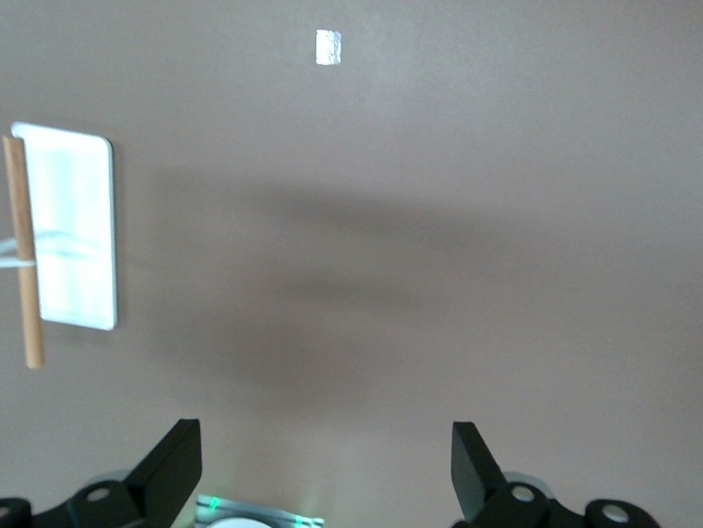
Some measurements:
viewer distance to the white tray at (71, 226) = 505 mm
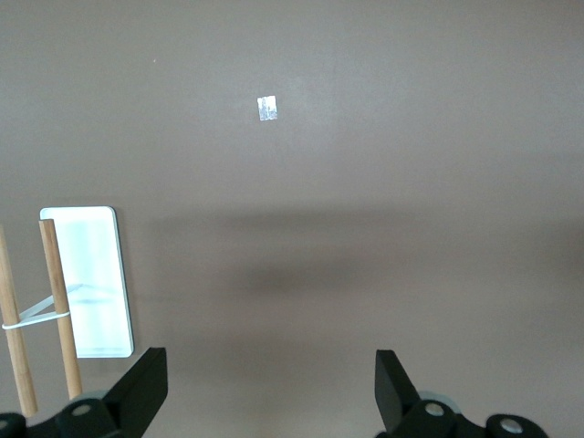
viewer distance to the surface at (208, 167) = 496 mm
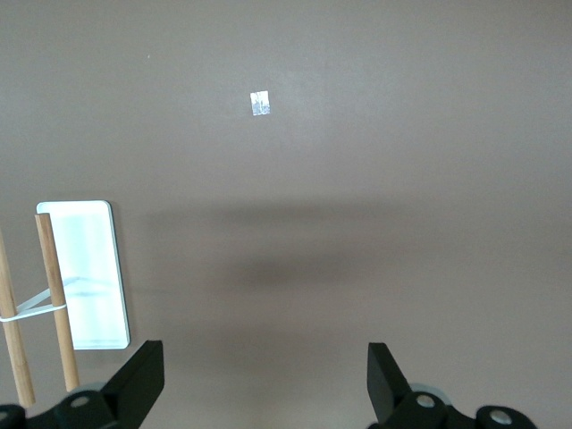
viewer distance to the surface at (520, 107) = 469 mm
